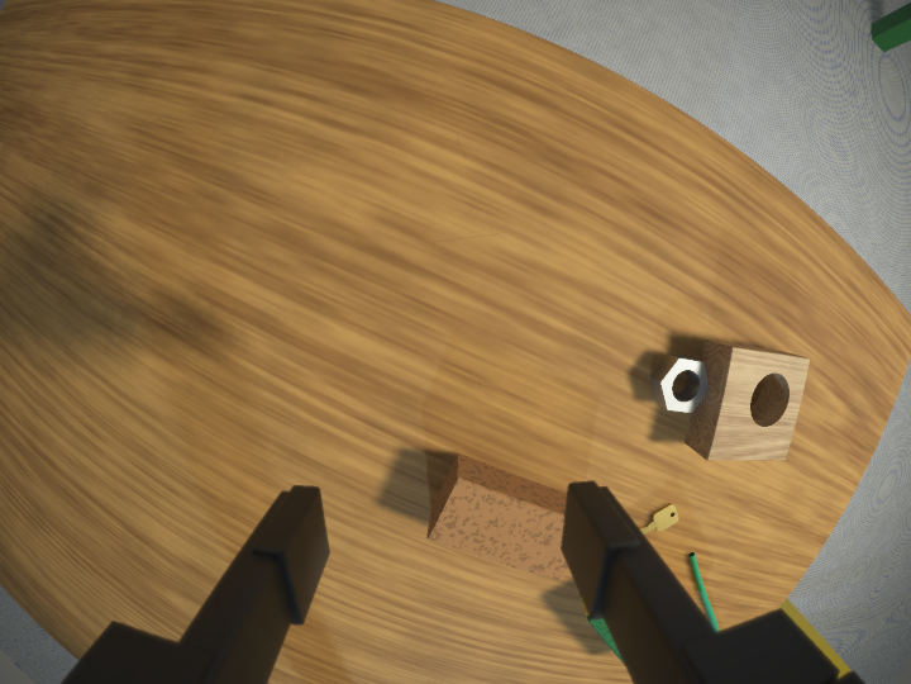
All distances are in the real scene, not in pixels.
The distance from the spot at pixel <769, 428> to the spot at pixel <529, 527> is 6.6 in.
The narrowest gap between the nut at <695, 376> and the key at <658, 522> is 2.9 in.
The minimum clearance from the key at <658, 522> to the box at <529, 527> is 1.6 in.
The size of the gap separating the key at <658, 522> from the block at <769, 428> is 1.8 in.
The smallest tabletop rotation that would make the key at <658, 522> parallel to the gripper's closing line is 28°.
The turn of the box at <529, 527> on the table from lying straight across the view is 23°.
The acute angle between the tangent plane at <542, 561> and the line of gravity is 90°.
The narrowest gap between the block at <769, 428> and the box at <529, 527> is 3.1 in.
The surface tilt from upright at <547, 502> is 0°.
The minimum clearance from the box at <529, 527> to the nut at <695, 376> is 3.1 in.
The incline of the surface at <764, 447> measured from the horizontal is 0°.
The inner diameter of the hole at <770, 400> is 1.4 in.
